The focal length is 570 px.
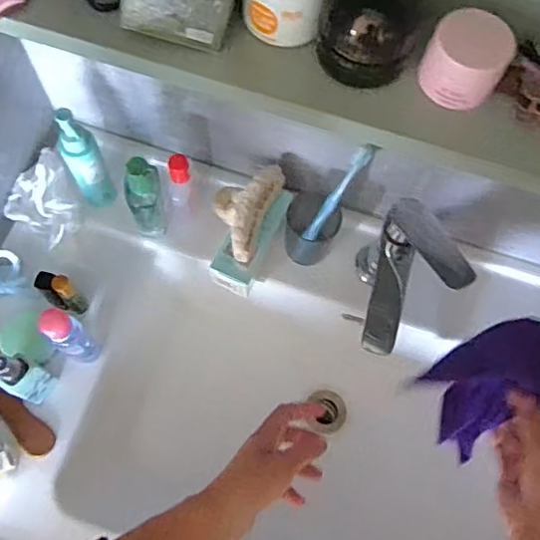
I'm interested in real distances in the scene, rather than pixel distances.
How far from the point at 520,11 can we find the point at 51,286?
49.4cm

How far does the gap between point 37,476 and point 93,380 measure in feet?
0.370

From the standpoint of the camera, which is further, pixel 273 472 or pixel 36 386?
pixel 36 386

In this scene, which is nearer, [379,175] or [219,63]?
[219,63]

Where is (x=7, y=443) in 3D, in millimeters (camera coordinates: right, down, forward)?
(-274, 182, 593)

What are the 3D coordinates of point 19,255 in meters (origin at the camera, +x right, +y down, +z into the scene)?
(-0.293, -0.017, 0.663)

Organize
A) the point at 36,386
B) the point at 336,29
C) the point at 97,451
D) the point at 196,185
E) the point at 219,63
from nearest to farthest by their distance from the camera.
the point at 336,29 < the point at 219,63 < the point at 36,386 < the point at 97,451 < the point at 196,185

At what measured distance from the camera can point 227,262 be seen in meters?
0.646

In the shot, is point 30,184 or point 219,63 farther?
point 30,184

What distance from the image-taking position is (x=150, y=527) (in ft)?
1.365

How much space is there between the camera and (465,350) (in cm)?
56.7

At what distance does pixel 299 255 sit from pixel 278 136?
142 mm

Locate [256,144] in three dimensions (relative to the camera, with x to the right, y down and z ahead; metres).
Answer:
(-0.016, -0.147, 0.668)

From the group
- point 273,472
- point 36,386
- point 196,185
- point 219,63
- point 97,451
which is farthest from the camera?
point 196,185

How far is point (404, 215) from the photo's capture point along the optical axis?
0.573 m

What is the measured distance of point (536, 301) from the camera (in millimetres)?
650

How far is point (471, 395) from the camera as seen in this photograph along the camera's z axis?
54.9 cm

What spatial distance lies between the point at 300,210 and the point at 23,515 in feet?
1.492

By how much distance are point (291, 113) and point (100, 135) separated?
265 millimetres

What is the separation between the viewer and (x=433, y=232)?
562 millimetres

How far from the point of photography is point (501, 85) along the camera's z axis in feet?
1.232

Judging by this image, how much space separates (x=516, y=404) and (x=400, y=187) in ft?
0.898

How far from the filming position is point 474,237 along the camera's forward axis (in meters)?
0.658
